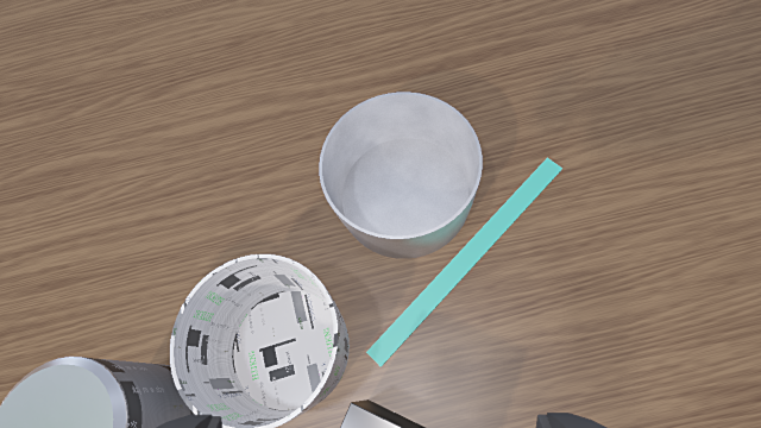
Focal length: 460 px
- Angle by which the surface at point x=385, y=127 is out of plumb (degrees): 4 deg
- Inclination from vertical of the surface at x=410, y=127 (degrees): 4 deg
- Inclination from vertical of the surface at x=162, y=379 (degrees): 0 deg
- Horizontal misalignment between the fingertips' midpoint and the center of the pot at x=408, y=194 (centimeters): 15.3 cm
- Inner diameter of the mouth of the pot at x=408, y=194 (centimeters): 10.7 cm
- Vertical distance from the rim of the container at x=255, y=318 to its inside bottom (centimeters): 7.2 cm
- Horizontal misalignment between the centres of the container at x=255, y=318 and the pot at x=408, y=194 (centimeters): 14.5 cm
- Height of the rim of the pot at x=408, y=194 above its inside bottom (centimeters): 5.7 cm
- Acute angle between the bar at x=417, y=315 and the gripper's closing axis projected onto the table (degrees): 45 deg
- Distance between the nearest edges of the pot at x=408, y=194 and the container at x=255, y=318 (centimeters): 4.0 cm
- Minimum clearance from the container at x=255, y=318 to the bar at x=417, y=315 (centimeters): 1.3 cm
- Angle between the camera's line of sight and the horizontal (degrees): 68 deg
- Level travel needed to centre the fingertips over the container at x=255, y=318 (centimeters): 9.8 cm
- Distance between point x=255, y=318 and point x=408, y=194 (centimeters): 15.0 cm
